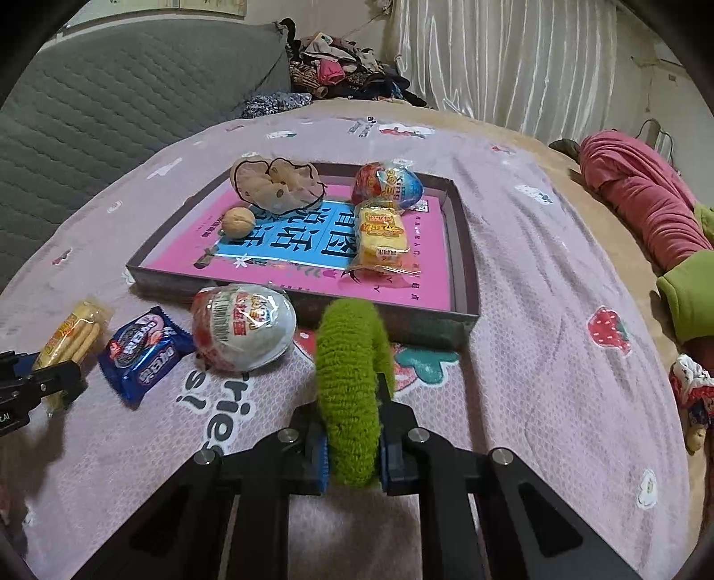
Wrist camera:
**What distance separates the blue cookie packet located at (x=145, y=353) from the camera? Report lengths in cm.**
approx. 14.4 cm

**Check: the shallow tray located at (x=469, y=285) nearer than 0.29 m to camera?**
yes

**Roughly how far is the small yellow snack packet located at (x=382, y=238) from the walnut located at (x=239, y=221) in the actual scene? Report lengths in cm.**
approx. 14.2 cm

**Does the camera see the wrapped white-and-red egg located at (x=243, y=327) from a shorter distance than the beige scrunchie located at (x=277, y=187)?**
yes

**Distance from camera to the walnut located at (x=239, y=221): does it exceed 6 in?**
yes

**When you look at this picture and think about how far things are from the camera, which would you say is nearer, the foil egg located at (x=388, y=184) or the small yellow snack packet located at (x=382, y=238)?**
the small yellow snack packet

